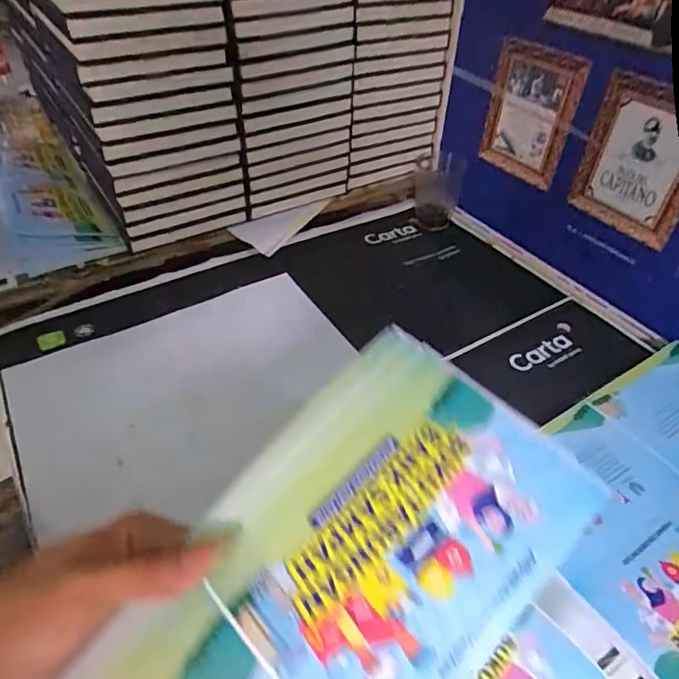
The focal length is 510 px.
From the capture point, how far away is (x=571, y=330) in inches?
23.74

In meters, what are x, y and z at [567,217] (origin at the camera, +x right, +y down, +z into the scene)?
(0.293, -0.157, 0.661)

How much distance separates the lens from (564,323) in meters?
0.604

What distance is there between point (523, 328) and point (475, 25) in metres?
0.442

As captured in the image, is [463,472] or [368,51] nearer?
[463,472]

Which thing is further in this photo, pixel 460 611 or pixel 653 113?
pixel 653 113

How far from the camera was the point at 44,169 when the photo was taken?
73.9 centimetres

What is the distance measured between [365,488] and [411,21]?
69.6cm

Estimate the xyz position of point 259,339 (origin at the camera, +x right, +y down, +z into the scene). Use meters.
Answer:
(-0.092, 0.000, 0.589)

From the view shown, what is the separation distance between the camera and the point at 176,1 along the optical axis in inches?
20.13

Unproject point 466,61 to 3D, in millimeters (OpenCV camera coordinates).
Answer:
(183, -402, 743)

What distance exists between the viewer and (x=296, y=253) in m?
0.703

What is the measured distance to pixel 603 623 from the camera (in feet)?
1.151

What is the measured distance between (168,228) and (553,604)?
552 mm

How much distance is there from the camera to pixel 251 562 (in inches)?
8.85

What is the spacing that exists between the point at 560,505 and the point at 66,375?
1.672ft

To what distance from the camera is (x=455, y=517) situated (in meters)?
0.229

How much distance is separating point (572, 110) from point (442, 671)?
620 mm

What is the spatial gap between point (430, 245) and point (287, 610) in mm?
601

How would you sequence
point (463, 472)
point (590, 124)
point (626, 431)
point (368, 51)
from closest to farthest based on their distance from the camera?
point (463, 472)
point (626, 431)
point (590, 124)
point (368, 51)

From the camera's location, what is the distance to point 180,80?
1.786 ft

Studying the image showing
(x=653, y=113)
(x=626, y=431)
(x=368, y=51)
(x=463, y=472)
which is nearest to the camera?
(x=463, y=472)

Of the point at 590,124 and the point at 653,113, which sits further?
the point at 590,124
